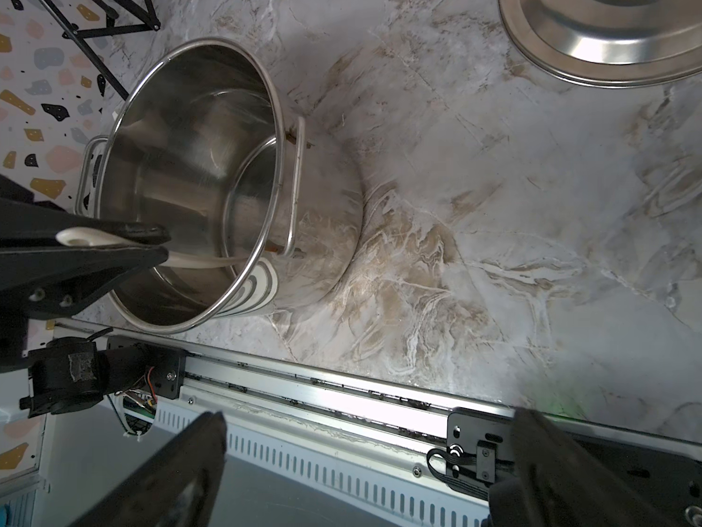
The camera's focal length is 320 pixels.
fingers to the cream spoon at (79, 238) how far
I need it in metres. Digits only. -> 0.18
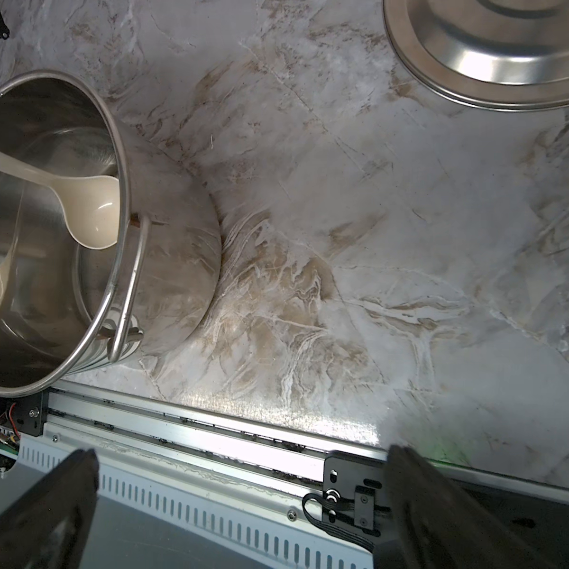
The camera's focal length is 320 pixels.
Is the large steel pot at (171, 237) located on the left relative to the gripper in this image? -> yes
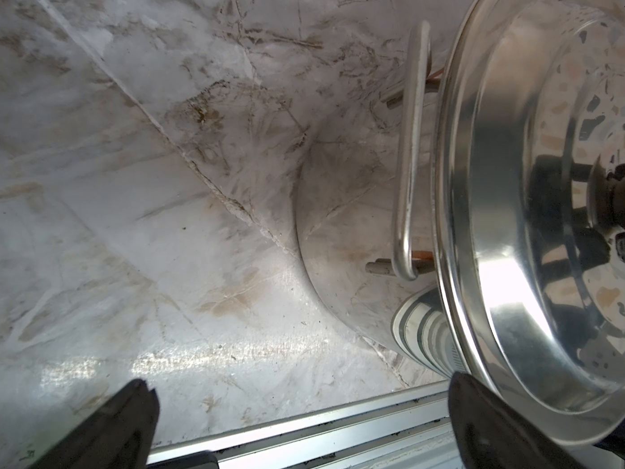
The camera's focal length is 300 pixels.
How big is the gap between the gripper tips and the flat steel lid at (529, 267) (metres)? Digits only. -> 0.11
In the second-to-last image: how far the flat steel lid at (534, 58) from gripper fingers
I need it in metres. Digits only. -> 0.37
